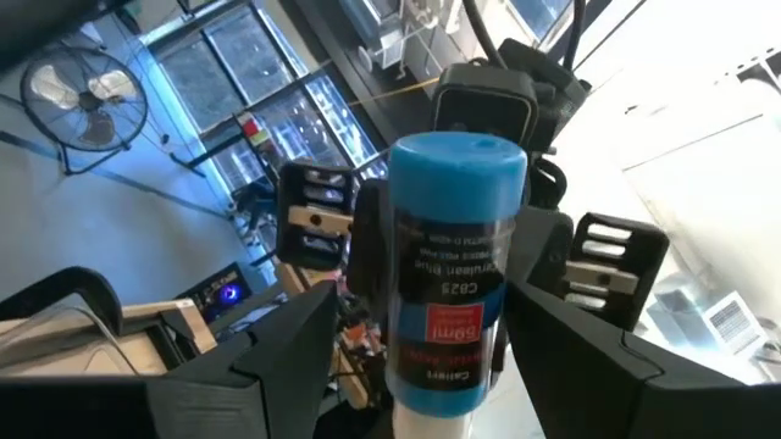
To aim directly at the blue paint bottle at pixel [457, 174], the end effector must shift, in its own camera frame, up.
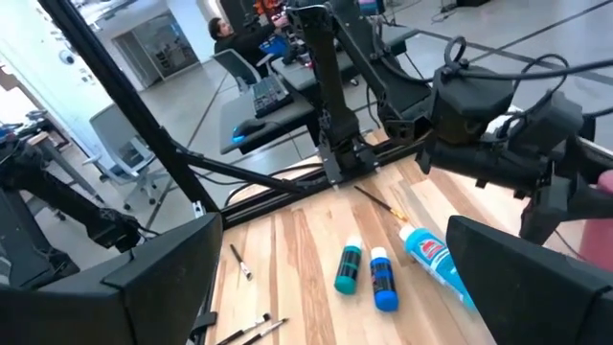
To aim directly at the blue bottle at pixel [426, 248], the end effector must shift, in its own camera frame, down.
